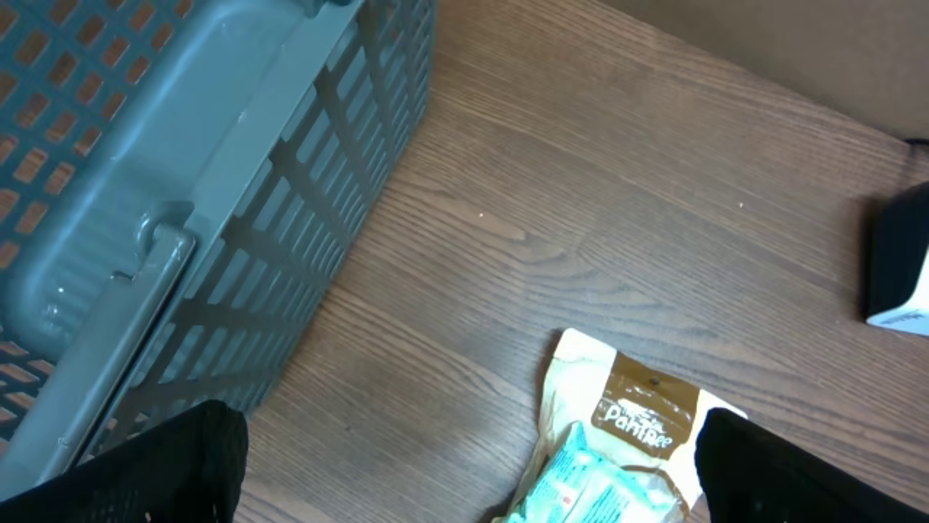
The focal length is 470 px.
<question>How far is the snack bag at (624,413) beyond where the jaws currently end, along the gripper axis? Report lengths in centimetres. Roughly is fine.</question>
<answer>20 cm</answer>
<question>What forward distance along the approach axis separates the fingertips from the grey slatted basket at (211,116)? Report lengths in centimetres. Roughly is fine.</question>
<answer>36 cm</answer>
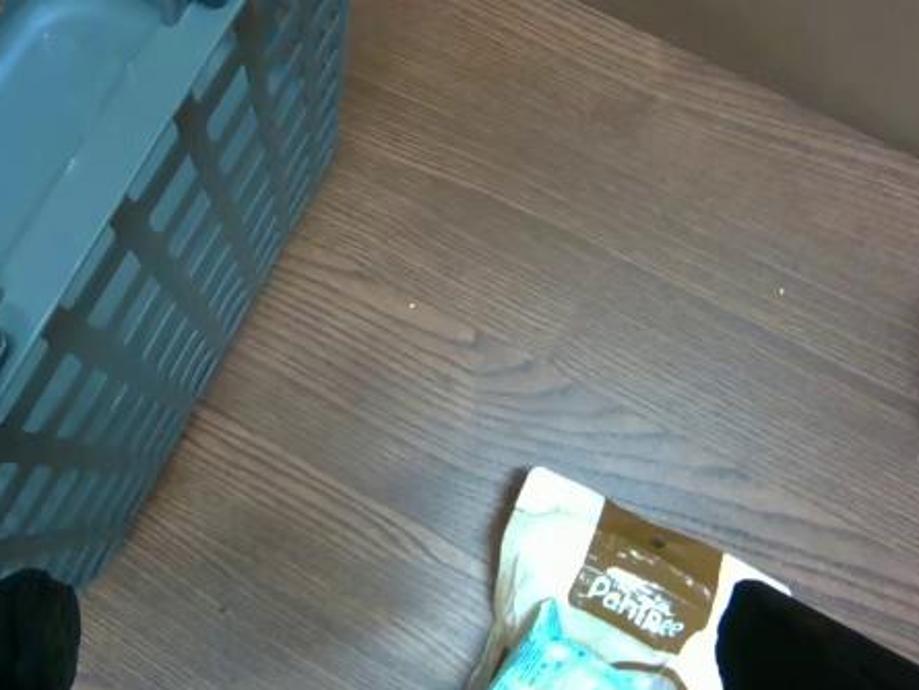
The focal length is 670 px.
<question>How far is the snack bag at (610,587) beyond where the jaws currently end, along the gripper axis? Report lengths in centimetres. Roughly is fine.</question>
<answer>20 cm</answer>
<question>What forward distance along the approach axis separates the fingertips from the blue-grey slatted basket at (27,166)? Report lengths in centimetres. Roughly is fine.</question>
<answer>36 cm</answer>
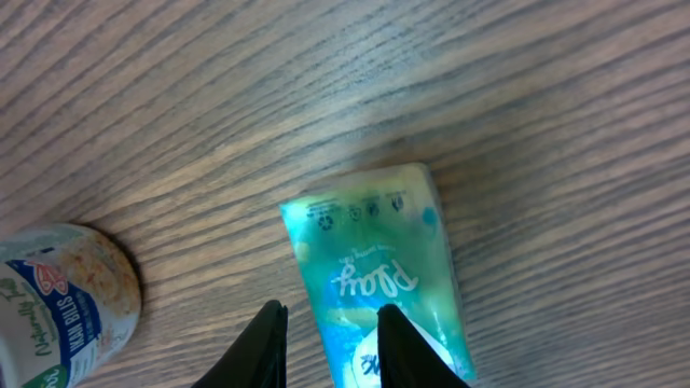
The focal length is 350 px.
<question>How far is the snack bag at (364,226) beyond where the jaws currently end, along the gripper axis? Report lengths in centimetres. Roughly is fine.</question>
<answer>2 cm</answer>
